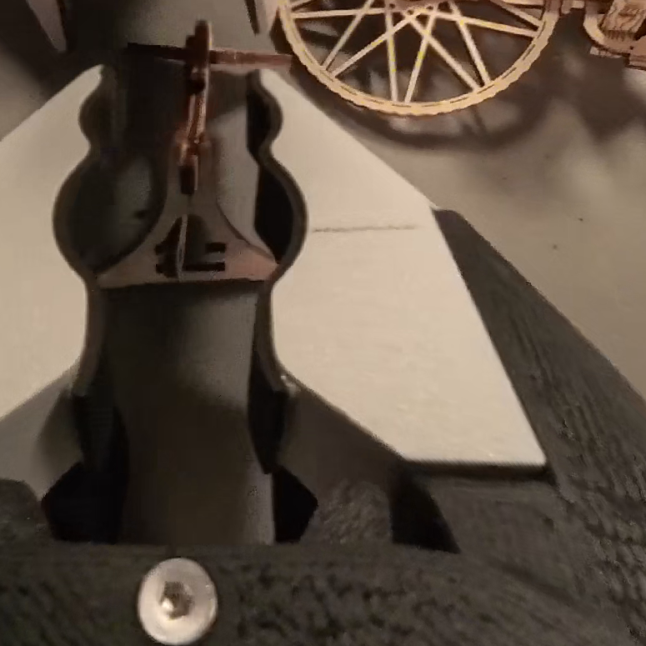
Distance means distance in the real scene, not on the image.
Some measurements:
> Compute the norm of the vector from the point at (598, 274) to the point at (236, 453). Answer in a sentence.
The Euclidean distance from the point at (598, 274) to the point at (236, 453) measures 3.6 inches.
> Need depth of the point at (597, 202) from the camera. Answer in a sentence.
From the lens, the point at (597, 202) is about 6.8 inches away.
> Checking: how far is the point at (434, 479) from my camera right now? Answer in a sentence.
Seen from the camera, the point at (434, 479) lies at a depth of 2.8 inches.
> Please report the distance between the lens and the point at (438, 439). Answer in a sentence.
From the look of it, the point at (438, 439) is 2.9 inches from the camera.
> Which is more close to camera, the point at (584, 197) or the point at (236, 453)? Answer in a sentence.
Between the point at (584, 197) and the point at (236, 453), the one that comes first in depth is the point at (236, 453).
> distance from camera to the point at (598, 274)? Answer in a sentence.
The z-distance from the camera to the point at (598, 274) is 6.7 inches.
